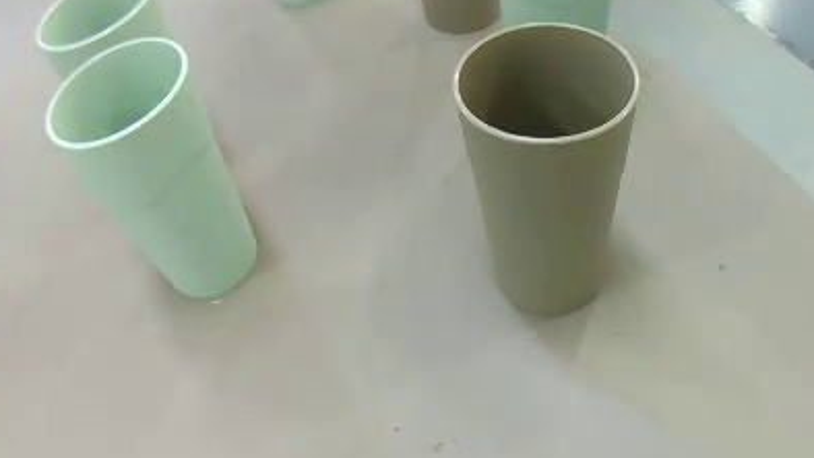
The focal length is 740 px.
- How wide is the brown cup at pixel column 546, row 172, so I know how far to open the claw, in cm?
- Probably around 7.6 cm.
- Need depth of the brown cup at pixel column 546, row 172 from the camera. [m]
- 0.331 m.
